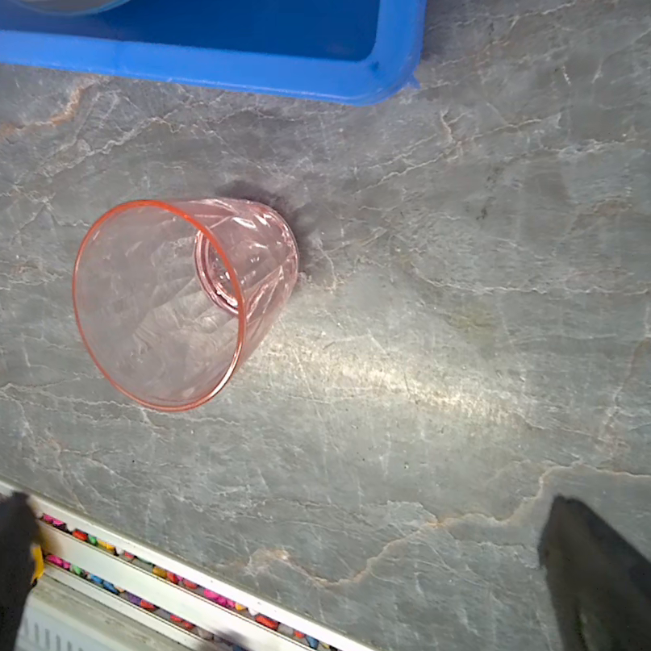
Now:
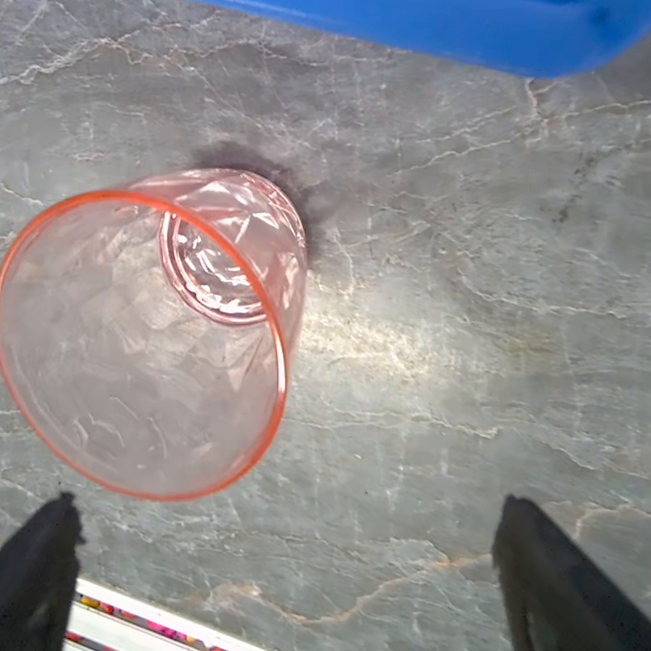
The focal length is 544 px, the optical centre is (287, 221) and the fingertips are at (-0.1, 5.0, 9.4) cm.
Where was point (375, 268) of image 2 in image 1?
[350, 267]
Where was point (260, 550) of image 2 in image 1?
[285, 516]
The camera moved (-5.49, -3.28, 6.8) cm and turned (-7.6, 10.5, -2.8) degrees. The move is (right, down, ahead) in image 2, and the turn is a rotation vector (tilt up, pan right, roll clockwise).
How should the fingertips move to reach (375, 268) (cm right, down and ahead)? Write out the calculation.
Same point in image 1: (350, 267)
Lens distortion: small
Without the rotation = (350, 267) rotated by (7.6, -10.5, 2.8) degrees = (249, 195)
Parallax in x = 249 - 375 = -126 px
Pixels from centre = 249 - 287 = -38 px
Depth = (focal length * move right - pixels from centre * move ahead) / parallax = (544 * (-5.49) - (-38) * 6.8) / (-126) = (-2986.56 - (-258.4)) / (-126) = -2728.16 / (-126) = 21.7 cm
Right of the camera = (x - centre x) * depth / focal length = (375 - 287) * 21.7 / 544 = 3.5 cm
Down from the camera = (y - centre y) * depth / focal length = (268 - 221) * 21.7 / 544 = 1.9 cm
Offset = (right, down, depth) - fingertips = (3.5, 1.9, 21.7) - (-0.1, 5.0, 9.4) = (3.6, -3.1, 12.3) cm
If I closed now, would that point be between the fingertips? no
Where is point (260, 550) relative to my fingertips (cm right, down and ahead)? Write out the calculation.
Same point in image 1: (285, 516)
Lens distortion: small
Without the rotation = (285, 516) rotated by (7.6, -10.5, 2.8) degrees = (175, 430)
Parallax in y = 430 - 550 = -120 px
Pixels from centre = 430 - 221 = 209 px
Depth = (focal length * move down - pixels from centre * move ahead) / parallax = (544 * (-3.28) - 209 * 6.8) / (-120) = (-1784.32 - 1421.2) / (-120) = -3205.52 / (-120) = 26.7 cm
Right of the camera ≈ -1.4 cm
Down from the camera ≈ 15.2 cm
Offset = (right, down, depth) - fingertips = (-1.4, 15.2, 26.7) - (-0.1, 5.0, 9.4) = (-1.3, 10.2, 17.3) cm
If I closed now, would that point be between the fingertips? no
